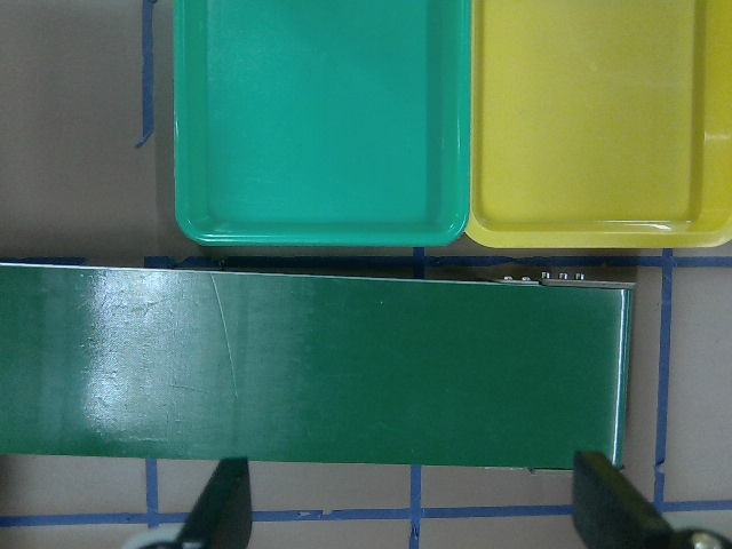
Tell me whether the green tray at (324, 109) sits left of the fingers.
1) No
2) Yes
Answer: 2)
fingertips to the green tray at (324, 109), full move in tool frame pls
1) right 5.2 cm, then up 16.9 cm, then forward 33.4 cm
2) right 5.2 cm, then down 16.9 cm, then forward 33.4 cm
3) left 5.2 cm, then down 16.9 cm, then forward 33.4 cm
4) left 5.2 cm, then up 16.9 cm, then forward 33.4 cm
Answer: 4)
